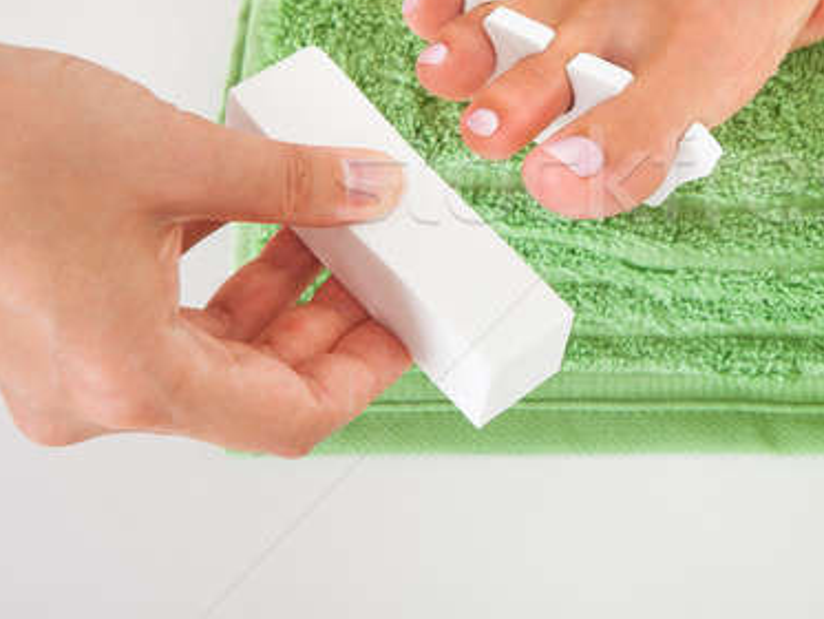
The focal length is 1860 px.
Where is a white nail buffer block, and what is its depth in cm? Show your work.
Location: (418, 248)
Endpoints: (272, 67), (529, 390)
Size in the image = √((529 - 272)² + (390 - 67)²) = 413 px
Real size ≈ 8.8 cm
Depth = focal length · real size / size in the image = 1860 · 8.8 / 413 = 39.6 cm
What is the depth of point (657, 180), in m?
0.418
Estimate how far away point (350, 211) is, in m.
0.392
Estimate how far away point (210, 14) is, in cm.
48.5
